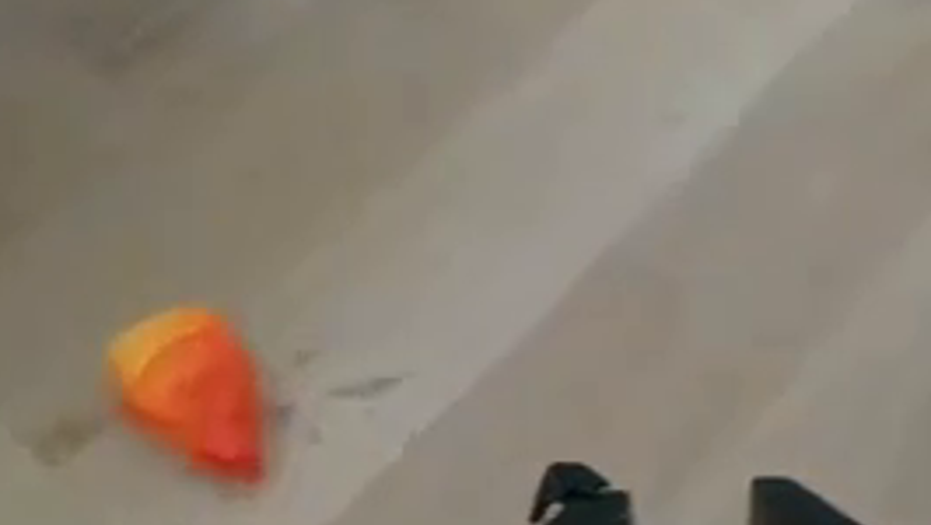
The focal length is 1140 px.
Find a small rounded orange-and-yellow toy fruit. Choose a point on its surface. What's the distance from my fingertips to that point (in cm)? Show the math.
Where the fingertips would meet: pixel (684, 518), depth ≈ 11.0 cm
Small rounded orange-and-yellow toy fruit: pixel (187, 372), depth ≈ 20.9 cm
Forward = object depth − fingertip depth = 20.9 − 11.0 = 9.9 cm
Right of the fingertips ≈ -8.2 cm
Down from the fingertips ≈ -0.9 cm
Distance = √(forward² + right² + down²) = √(9.9² + (-8.2)² + (-0.9)²) = 12.9 cm
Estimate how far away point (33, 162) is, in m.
0.248
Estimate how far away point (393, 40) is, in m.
0.266
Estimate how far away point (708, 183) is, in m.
0.258
